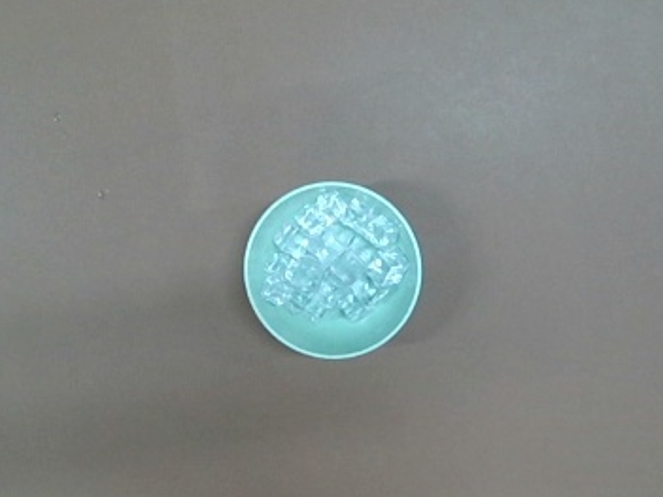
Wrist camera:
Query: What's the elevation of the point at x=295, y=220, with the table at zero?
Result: Its height is 24mm.
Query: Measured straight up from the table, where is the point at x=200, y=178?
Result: It's 0mm up.
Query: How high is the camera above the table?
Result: It's 594mm up.
